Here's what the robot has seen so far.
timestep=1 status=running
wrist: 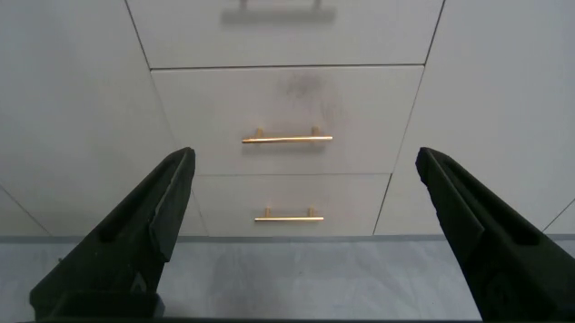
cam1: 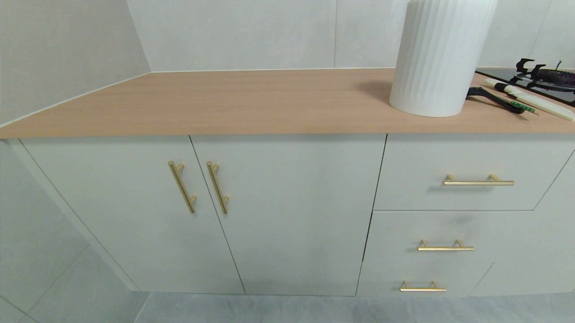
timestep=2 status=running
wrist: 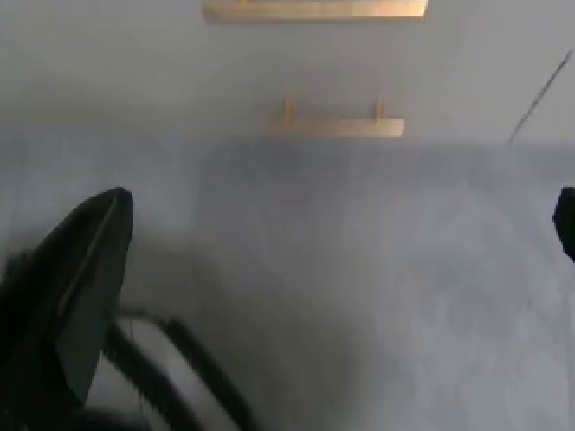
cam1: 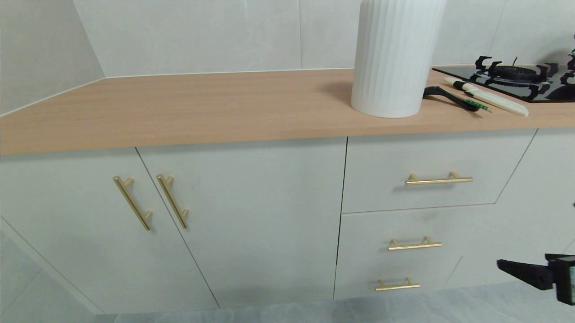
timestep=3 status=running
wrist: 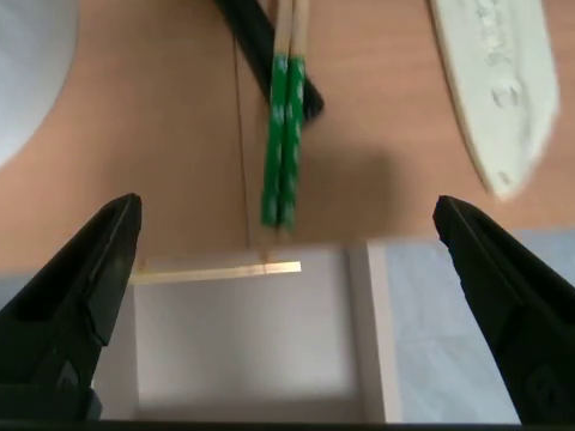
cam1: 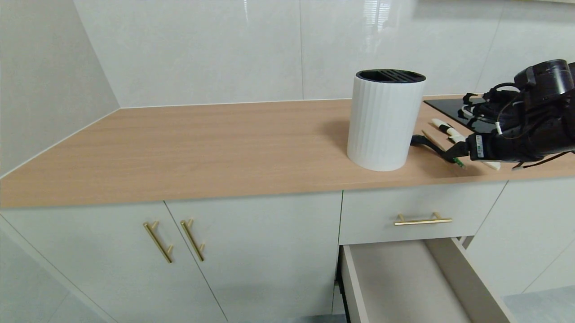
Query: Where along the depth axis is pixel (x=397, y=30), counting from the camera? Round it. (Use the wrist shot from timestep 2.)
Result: Looking through the camera, pixel (x=397, y=30) is about 0.38 metres away.
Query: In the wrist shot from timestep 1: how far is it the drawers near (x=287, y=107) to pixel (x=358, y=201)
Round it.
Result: The estimated distance from pixel (x=358, y=201) to the drawers near (x=287, y=107) is 0.27 metres.
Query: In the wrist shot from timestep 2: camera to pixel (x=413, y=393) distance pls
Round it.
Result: Pixel (x=413, y=393) has a depth from the camera of 0.69 metres.
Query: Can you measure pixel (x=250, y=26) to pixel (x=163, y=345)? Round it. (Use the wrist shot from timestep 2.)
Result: Straight-line distance, pixel (x=250, y=26) to pixel (x=163, y=345): 0.32 metres.
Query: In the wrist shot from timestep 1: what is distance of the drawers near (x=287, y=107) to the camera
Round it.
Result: The range from the camera to the drawers near (x=287, y=107) is 0.45 metres.
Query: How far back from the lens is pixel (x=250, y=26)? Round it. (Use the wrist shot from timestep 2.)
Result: The distance from the camera to pixel (x=250, y=26) is 0.39 metres.
